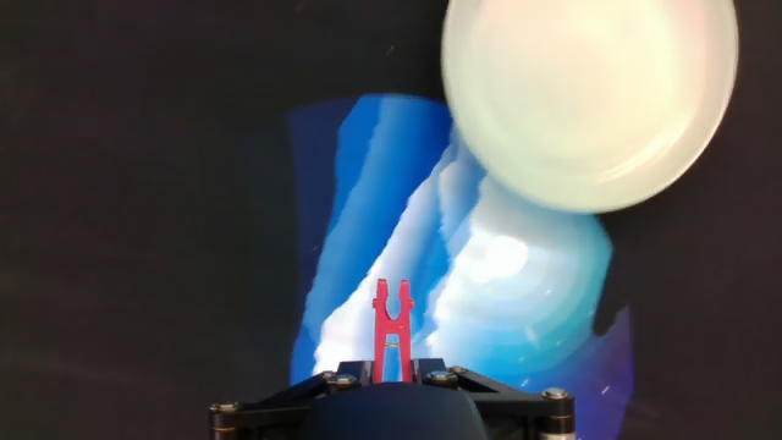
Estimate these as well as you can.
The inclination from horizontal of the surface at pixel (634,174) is 36 degrees.
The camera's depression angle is 83 degrees.
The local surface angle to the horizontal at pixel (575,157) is 15 degrees.
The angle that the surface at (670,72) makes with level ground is 13 degrees.
